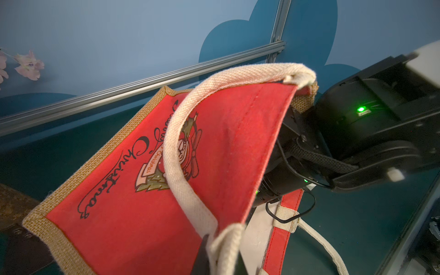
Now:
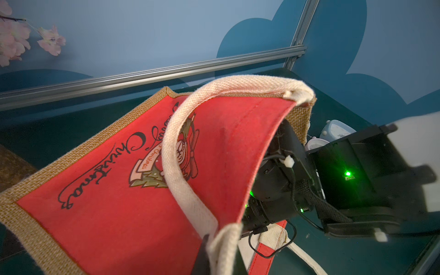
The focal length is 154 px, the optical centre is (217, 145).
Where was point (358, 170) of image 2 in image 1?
moved
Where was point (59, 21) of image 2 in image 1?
[38, 45]
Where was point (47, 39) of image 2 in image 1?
[25, 65]
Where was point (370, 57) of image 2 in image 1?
[344, 47]
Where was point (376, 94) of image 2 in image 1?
hidden
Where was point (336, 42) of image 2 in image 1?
[312, 36]
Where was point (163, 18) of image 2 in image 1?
[142, 30]
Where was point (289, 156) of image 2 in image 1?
moved
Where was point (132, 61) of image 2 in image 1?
[116, 75]
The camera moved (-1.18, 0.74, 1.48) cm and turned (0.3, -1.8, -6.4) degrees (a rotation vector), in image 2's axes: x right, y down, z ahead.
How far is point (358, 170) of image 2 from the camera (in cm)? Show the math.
In image 1: it moved, so can't triangulate
Depth by eye ≈ 13.9 cm
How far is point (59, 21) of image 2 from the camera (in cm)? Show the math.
In image 1: (38, 45)
Lens distortion: small, but non-square pixels can throw off triangulation
Depth by eye ≈ 33.9 cm
